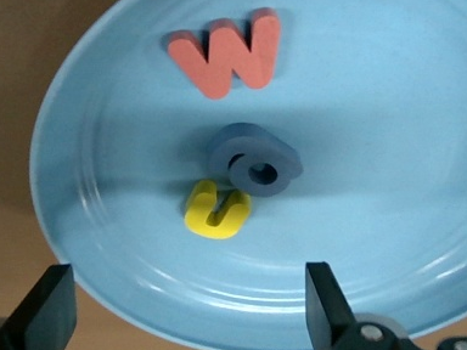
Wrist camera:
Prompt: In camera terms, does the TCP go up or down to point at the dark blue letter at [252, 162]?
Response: up

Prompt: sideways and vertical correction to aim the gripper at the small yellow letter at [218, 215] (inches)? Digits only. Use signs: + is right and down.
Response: [0.4, -0.5]

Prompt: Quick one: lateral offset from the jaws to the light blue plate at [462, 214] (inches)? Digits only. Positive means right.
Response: 4.4

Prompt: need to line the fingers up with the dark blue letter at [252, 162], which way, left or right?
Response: right

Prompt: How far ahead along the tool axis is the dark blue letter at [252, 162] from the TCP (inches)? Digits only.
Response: 0.5

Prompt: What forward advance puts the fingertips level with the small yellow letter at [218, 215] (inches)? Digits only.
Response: 1.1

